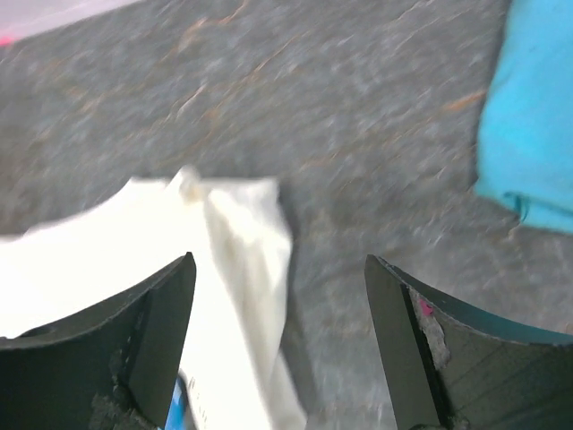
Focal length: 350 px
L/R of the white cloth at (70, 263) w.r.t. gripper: left
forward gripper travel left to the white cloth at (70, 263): 6.9 cm
